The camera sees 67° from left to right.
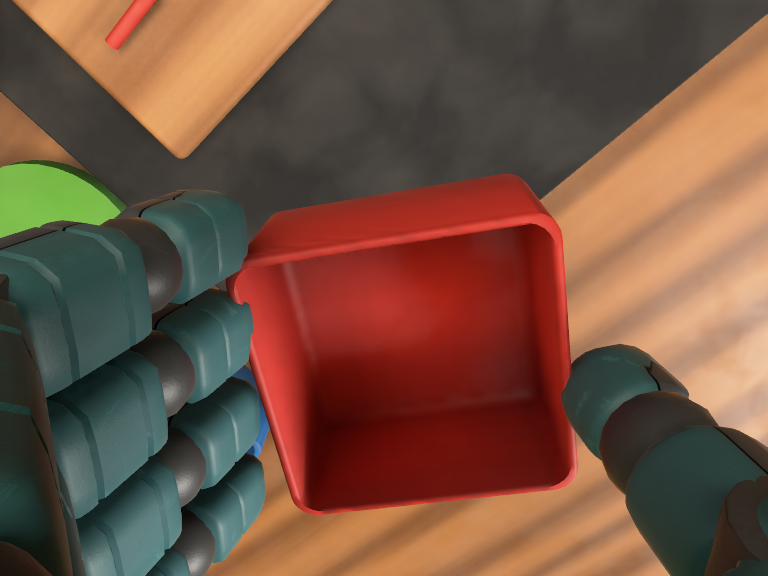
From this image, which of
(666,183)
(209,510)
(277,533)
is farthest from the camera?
(277,533)

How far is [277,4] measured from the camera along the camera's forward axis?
0.840 feet

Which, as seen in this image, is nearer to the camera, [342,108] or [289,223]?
[289,223]

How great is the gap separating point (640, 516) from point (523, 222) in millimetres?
72

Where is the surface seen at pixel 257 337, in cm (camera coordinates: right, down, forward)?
(-3.7, 1.4, 16.9)

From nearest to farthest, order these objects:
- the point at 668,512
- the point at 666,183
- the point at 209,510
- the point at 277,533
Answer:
the point at 668,512
the point at 209,510
the point at 666,183
the point at 277,533

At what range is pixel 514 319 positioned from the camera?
21.0 cm

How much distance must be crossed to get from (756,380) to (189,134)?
1.094ft

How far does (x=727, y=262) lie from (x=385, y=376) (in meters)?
0.203

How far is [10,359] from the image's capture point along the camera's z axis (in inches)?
2.85

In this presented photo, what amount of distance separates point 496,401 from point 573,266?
11.8cm

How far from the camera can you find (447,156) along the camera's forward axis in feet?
0.935

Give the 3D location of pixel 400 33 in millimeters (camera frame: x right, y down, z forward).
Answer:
(7, -115, 264)

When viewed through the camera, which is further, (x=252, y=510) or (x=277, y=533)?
(x=277, y=533)

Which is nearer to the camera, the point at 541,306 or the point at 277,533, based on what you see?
the point at 541,306

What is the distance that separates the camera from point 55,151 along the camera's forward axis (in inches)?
11.62

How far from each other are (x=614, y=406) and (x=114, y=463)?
4.59 inches

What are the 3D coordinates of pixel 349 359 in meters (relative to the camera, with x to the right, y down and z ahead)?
(-0.013, 0.027, 0.219)

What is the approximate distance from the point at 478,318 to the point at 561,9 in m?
0.149

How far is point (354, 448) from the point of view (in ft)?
0.699

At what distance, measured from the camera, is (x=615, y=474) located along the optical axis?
0.462 ft

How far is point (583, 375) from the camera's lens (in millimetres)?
159

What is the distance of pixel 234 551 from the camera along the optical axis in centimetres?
39.7
